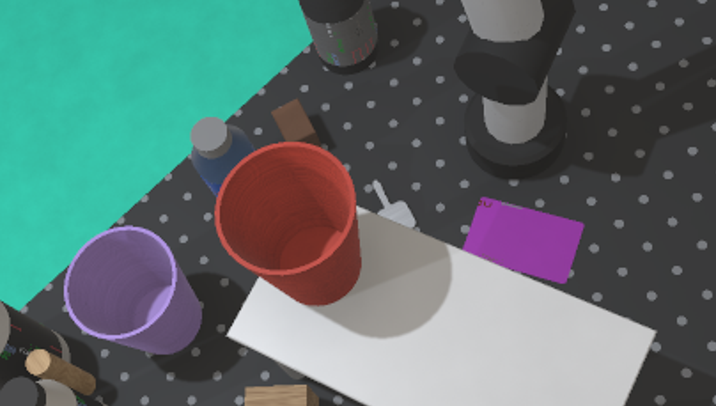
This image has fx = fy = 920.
From the spot at pixel <447, 343> to the cup seen at <132, 291> it is 288 millimetres.
From the spot at pixel <630, 359> to the spot at pixel <38, 399> it is 404 millimetres.
From the spot at pixel <477, 137> to the spot at pixel <101, 378> it is 369 millimetres.
